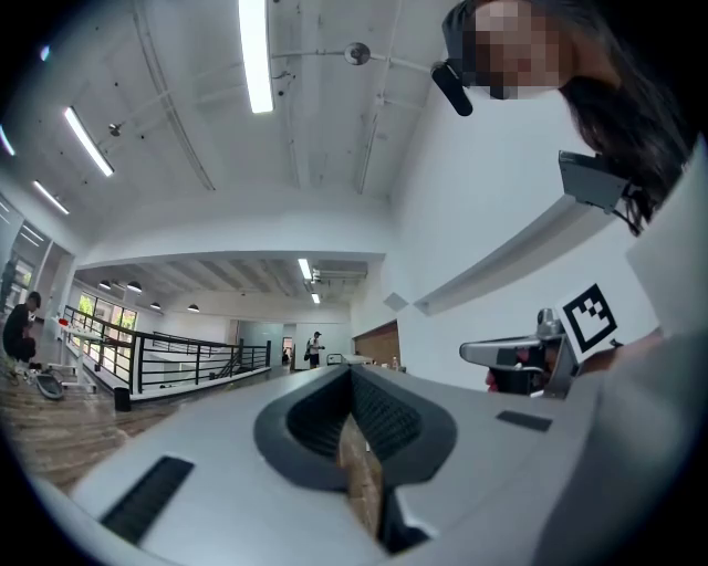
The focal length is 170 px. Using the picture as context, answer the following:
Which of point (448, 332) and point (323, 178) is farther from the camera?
point (323, 178)

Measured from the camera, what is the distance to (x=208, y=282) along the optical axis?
5.900m

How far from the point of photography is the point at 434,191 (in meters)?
1.218

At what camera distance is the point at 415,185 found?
59.84 inches

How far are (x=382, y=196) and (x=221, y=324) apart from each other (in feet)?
25.168

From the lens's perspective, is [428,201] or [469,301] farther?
[428,201]

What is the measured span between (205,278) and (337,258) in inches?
266.70

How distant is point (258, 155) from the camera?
1.778m

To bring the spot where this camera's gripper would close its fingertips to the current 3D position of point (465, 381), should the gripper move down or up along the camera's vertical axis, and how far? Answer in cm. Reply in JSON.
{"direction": "down", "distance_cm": 69.4}

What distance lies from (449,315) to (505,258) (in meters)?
0.670

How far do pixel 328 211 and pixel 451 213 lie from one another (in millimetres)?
1544

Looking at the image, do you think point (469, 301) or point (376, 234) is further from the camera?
point (376, 234)

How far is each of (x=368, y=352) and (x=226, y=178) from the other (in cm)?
483.0

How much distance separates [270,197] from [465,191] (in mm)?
2345

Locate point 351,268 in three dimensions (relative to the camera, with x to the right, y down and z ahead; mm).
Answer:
(1, -418, 4646)

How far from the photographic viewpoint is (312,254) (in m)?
1.951

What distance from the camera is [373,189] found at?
2192mm

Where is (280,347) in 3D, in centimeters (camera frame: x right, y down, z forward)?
(-296.7, 272.6, 644.7)

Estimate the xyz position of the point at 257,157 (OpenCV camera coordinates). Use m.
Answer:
(-1.299, -1.742, 1.806)

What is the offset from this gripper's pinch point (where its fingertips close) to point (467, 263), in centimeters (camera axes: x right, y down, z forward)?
(71.4, -17.4, 80.3)

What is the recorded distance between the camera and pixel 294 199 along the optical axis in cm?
212.4

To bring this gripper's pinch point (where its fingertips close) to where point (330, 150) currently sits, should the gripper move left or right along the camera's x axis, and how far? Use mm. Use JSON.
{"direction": "left", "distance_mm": 277}

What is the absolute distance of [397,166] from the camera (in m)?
1.837

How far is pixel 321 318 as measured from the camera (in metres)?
6.844

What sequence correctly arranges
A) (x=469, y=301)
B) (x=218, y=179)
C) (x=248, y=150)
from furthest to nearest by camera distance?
1. (x=218, y=179)
2. (x=248, y=150)
3. (x=469, y=301)

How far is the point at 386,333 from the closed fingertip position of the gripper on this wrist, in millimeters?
3034

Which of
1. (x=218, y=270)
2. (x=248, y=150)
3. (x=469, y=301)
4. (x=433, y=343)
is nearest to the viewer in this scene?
(x=469, y=301)
